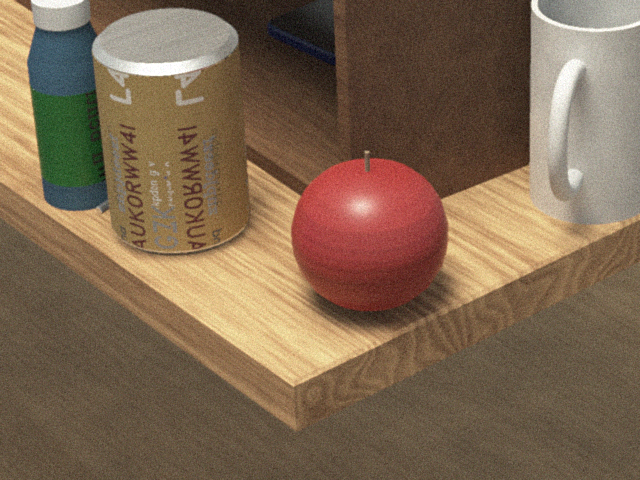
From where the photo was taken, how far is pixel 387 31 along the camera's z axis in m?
1.038

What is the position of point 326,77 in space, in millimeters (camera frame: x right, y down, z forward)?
(4, -96, 1219)

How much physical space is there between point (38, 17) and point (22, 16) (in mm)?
276

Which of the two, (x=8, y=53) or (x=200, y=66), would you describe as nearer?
(x=200, y=66)

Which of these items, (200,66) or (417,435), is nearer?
(200,66)

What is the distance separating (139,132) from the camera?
1.031 m

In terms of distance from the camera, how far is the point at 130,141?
1.036m

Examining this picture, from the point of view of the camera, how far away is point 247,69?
1.233m

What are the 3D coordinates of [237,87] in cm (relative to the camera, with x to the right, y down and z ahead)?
(-4.2, -7.7, 104.5)

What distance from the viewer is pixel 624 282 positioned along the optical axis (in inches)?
85.83

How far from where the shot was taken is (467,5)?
1062mm

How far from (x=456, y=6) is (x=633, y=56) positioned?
9.5 centimetres

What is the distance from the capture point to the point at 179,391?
6.699 feet

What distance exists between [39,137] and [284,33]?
213mm

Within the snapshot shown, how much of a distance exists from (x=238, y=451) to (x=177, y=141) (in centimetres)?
95.4

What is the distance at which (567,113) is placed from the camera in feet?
3.330

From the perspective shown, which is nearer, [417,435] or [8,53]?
[8,53]

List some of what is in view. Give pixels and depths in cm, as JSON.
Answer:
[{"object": "mug", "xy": [585, 109], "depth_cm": 104.5}]
